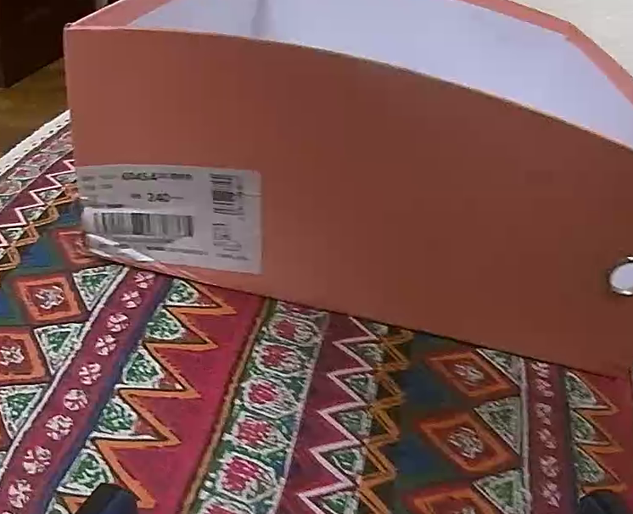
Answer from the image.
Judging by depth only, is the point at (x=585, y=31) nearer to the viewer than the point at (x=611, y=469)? No.
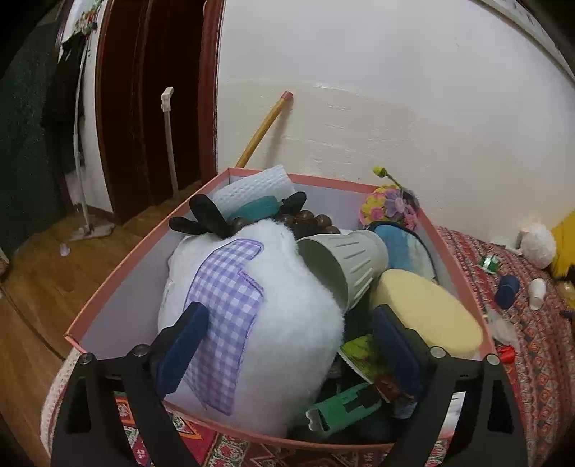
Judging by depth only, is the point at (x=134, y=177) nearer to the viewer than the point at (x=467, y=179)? No.
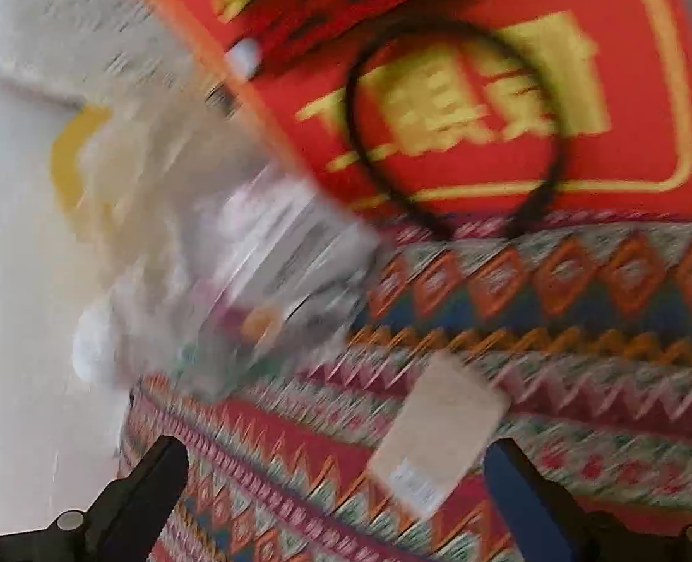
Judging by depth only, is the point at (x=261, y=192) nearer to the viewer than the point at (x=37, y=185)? Yes.
